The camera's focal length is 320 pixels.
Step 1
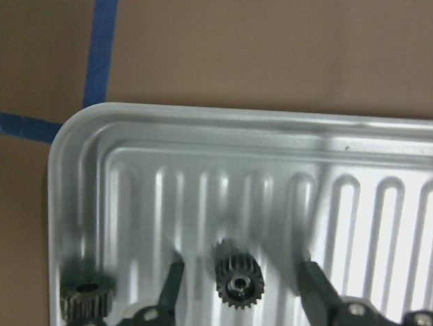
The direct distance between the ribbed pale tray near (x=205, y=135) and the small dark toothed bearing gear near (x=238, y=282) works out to 2.7in.
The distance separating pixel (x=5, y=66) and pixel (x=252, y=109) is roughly 4.5in.
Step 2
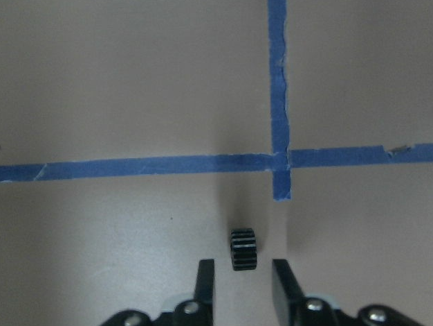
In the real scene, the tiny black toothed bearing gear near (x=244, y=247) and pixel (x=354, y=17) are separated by 5.3in, point to point.
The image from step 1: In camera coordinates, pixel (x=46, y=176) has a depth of 5.9in.
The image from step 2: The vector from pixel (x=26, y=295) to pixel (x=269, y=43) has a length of 8.1in.
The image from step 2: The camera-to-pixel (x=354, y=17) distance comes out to 6.7in.
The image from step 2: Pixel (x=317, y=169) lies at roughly 7.0in from the camera.
